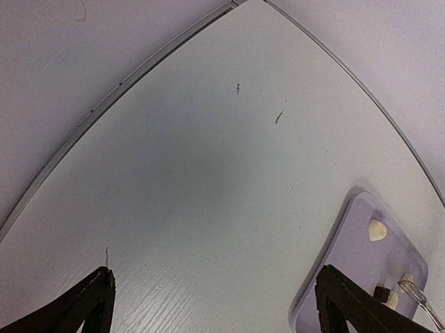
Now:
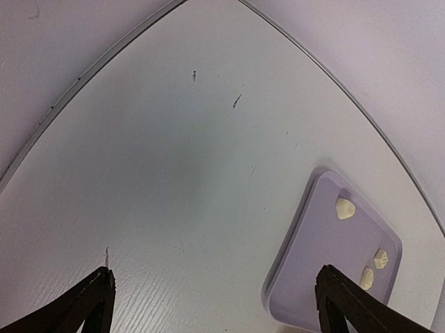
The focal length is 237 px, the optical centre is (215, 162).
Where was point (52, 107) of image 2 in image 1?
[92, 111]
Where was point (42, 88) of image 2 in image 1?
[83, 91]
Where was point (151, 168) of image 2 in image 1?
[192, 180]
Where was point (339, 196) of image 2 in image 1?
[372, 218]
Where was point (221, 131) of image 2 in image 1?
[263, 146]
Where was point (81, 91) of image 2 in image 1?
[122, 96]
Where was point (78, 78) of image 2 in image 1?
[120, 83]
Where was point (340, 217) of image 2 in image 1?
[371, 239]
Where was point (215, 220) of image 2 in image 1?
[252, 236]
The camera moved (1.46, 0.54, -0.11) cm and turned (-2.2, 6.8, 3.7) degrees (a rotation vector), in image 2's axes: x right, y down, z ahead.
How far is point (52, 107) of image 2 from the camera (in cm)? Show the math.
Match in image 1: (92, 111)
Lens distortion: too large to triangulate
Depth by eye: about 21.9 cm
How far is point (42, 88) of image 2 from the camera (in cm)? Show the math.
Match in image 1: (83, 91)
Lens distortion: too large to triangulate
Depth by eye: about 18.1 cm
